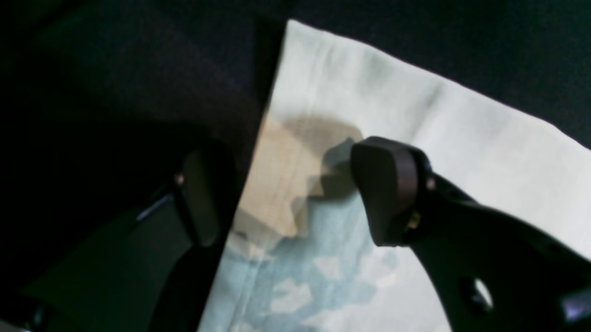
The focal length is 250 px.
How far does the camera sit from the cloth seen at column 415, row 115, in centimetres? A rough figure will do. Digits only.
12
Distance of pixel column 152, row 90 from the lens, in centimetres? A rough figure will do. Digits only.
11
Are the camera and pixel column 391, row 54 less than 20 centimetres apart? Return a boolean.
True
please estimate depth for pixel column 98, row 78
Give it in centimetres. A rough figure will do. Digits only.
11
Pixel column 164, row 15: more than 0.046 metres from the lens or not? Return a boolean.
True
